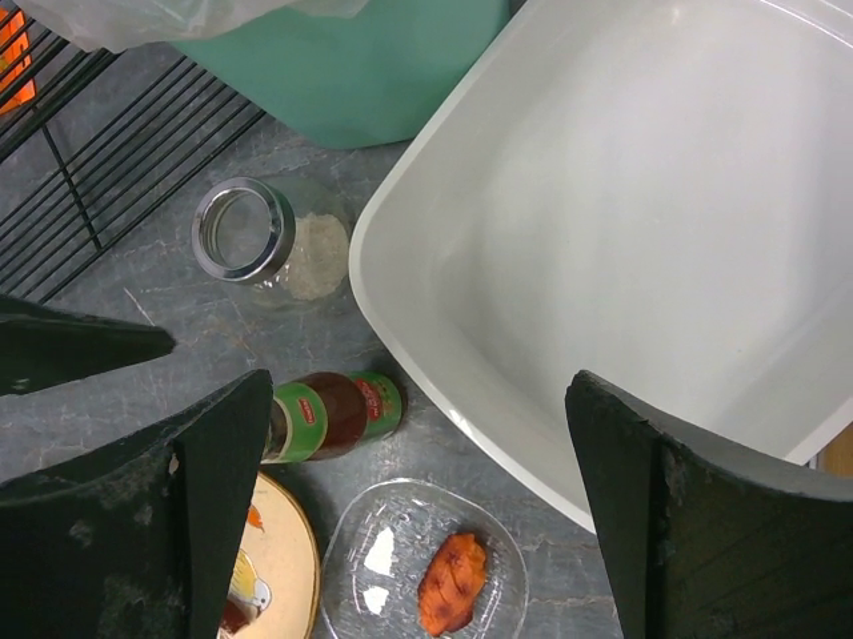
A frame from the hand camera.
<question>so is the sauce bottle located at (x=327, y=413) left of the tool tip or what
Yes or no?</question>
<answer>Yes.</answer>
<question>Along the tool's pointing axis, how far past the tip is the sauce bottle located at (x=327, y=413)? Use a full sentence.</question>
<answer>The remaining forward travel before the fingers are even with the sauce bottle located at (x=327, y=413) is 2.3in.</answer>
